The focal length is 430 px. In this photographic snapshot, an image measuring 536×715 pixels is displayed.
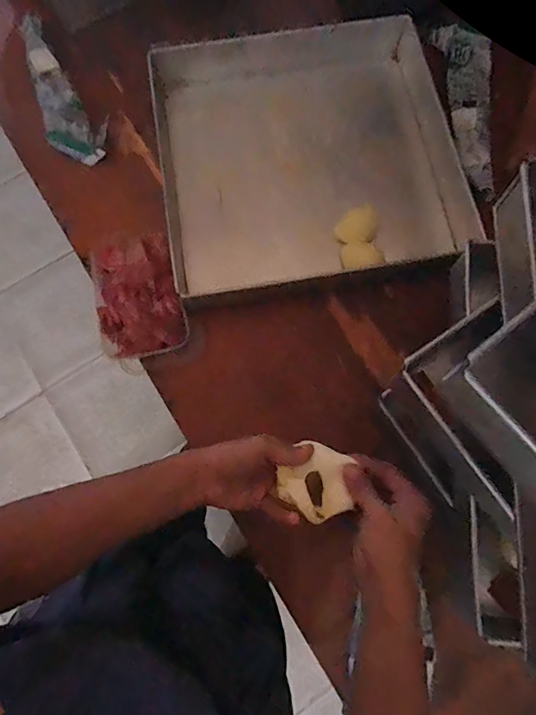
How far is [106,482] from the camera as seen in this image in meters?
0.389

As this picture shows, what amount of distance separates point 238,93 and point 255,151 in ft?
0.310

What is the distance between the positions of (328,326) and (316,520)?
0.959 ft

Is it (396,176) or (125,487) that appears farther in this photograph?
(396,176)

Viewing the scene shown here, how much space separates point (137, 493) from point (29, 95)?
69.4cm

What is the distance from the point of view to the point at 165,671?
350mm

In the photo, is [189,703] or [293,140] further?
[293,140]

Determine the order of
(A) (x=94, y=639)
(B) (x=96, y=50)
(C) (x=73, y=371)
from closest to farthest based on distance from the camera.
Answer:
(A) (x=94, y=639) → (B) (x=96, y=50) → (C) (x=73, y=371)

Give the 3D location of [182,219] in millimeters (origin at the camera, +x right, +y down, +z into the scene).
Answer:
(-128, -205, 644)

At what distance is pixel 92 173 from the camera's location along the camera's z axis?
66.4cm

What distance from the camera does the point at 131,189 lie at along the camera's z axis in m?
0.649

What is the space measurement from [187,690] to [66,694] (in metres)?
0.120

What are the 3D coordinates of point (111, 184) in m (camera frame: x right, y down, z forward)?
(-0.239, -0.264, 0.660)

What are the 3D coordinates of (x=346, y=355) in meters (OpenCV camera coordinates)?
(0.109, -0.002, 0.603)

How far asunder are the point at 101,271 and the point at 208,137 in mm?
284

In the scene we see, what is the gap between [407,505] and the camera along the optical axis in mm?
374

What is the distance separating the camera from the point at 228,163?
692 mm

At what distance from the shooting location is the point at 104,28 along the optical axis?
0.752 metres

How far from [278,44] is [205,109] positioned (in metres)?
0.145

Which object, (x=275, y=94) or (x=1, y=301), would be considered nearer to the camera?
(x=275, y=94)

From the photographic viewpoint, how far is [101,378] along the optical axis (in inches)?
57.55

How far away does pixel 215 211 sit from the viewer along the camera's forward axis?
663 millimetres

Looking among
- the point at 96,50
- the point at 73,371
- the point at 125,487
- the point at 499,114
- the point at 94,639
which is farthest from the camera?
the point at 73,371
